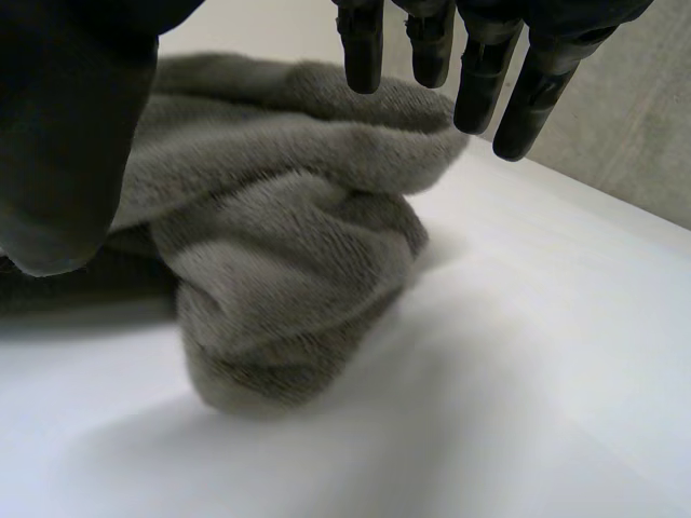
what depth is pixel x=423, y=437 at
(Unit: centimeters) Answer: 17.8
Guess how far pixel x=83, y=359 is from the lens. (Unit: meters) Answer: 0.173
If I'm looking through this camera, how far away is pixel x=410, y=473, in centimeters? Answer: 16.2
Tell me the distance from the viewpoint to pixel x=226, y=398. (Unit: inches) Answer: 6.7
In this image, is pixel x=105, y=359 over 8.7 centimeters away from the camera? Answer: yes
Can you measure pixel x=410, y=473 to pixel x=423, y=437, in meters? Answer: 0.019
